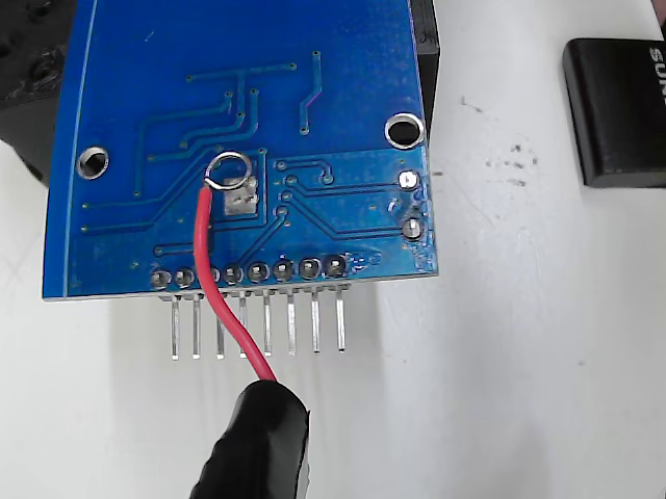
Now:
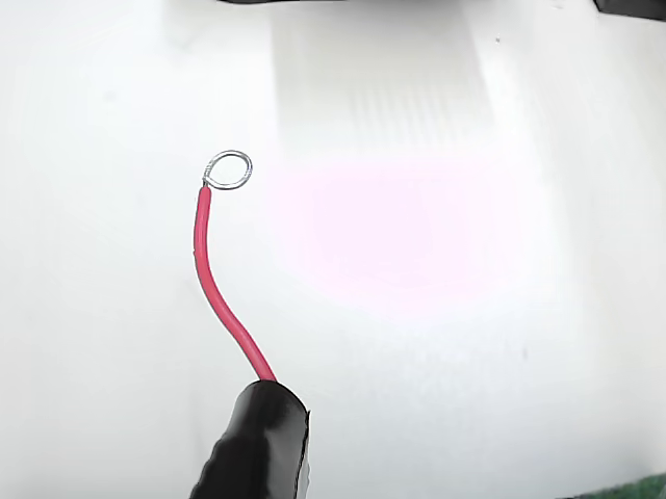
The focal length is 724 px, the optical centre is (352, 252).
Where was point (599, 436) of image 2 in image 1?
out of view
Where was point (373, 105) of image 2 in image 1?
hidden
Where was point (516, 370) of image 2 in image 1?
out of view
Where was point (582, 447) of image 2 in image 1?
out of view
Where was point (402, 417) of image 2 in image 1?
out of view
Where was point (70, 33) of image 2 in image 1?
out of view
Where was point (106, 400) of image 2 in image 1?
out of view
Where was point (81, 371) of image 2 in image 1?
out of view
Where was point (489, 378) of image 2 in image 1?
out of view
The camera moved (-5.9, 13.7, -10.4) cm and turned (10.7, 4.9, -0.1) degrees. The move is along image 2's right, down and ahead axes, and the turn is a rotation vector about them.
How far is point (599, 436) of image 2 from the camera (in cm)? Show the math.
In image 1: out of view, so can't triangulate
Estimated depth ≈ 31.3 cm
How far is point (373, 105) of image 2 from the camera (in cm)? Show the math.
In image 1: hidden, so can't triangulate
Estimated depth ≈ 38.8 cm
